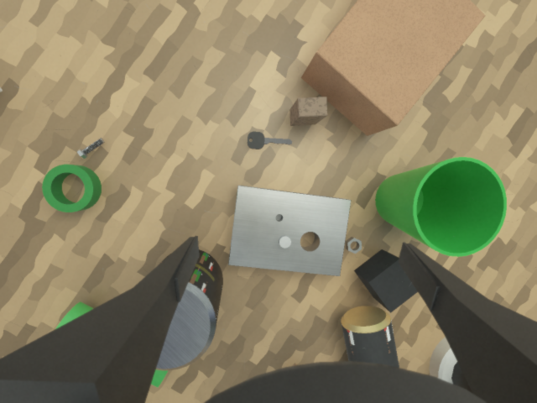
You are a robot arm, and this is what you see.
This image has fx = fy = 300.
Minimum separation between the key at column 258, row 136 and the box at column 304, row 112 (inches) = 0.6
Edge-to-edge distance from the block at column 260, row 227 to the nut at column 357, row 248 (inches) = 0.4
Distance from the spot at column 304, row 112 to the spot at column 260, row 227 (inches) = 4.9
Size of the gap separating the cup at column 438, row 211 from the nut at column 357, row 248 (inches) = 1.4
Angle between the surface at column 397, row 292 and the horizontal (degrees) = 0
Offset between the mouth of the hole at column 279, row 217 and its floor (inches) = 0.5
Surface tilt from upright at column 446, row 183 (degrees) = 8
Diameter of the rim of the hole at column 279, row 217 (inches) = 0.3
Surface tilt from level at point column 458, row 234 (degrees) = 82
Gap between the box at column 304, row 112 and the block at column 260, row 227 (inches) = 2.9
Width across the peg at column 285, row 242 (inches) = 0.5
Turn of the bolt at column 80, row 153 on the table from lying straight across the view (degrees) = 34
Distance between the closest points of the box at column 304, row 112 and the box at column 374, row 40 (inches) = 0.6
